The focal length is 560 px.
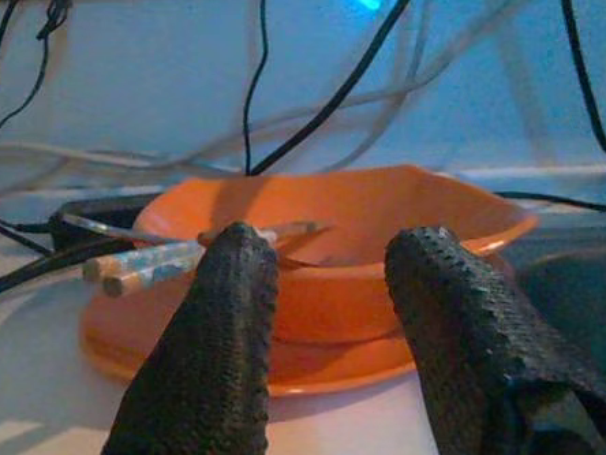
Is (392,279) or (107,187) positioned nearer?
(392,279)

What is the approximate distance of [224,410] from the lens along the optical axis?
6.1cm

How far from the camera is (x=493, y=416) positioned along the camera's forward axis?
6.2cm

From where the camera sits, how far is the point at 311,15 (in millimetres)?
420

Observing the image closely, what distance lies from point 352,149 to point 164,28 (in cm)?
18.0

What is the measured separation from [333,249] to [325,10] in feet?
0.662

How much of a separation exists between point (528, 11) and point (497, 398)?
16.92 inches

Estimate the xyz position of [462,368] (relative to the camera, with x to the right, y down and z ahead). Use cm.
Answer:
(2.0, 1.7, 6.9)

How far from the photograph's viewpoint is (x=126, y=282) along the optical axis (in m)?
0.131

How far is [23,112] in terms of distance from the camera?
45.3cm

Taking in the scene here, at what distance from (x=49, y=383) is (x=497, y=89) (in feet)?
1.244

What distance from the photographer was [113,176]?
46.7 centimetres

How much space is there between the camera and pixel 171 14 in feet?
1.388

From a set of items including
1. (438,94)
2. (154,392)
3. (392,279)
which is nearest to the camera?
(154,392)

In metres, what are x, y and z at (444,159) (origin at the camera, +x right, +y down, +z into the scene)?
(0.119, -0.057, 0.467)

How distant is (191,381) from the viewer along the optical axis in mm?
64

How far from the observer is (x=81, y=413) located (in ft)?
0.739

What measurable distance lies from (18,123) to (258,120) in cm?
20.4

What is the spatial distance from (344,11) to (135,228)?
0.821 ft

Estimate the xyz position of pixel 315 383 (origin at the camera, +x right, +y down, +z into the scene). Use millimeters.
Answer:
(5, 61, 217)

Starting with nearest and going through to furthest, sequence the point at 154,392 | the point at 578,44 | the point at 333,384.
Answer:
the point at 154,392
the point at 333,384
the point at 578,44

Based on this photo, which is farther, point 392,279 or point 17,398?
point 17,398

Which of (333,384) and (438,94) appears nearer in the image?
(333,384)
